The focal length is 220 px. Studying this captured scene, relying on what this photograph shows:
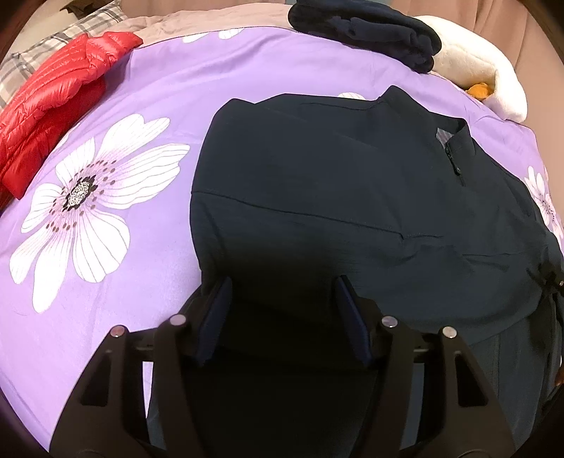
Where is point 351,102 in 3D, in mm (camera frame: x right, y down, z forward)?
(89, -156, 236)

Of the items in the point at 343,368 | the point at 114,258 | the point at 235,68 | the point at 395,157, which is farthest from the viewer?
the point at 235,68

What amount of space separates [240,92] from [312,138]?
0.18 m

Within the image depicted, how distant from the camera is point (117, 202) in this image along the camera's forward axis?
15.5 cm

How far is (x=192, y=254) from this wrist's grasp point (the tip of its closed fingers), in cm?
6.2

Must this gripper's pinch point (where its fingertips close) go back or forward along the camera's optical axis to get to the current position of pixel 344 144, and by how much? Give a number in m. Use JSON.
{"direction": "forward", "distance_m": 0.033}

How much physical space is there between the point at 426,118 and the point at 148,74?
0.49 m

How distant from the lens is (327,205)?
133 mm

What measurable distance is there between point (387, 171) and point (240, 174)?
0.397 feet

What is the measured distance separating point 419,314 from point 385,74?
399 mm

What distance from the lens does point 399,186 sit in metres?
0.16

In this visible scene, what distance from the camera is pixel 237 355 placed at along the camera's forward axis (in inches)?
3.99

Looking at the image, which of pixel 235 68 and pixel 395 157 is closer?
pixel 395 157

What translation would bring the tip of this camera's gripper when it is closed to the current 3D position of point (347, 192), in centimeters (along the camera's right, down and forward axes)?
(4.4, -5.6, 0.9)

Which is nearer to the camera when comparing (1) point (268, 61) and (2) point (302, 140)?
(2) point (302, 140)

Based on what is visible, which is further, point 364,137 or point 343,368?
point 364,137

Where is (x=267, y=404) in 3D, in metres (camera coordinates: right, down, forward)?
(-0.008, 0.100, 0.089)

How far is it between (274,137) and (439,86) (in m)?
0.44

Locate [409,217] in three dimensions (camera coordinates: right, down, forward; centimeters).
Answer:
(9.6, -0.5, 14.3)

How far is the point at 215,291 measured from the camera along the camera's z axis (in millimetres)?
94

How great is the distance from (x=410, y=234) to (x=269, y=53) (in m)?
0.36

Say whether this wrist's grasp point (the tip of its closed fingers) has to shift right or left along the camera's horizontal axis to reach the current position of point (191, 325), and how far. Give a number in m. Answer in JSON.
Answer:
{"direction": "left", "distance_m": 0.034}

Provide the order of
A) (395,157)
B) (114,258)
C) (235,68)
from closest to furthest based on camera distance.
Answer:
(114,258), (395,157), (235,68)

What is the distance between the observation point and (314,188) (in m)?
0.14

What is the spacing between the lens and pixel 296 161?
0.463 ft

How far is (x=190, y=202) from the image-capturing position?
0.13m

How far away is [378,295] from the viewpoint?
11.8 cm
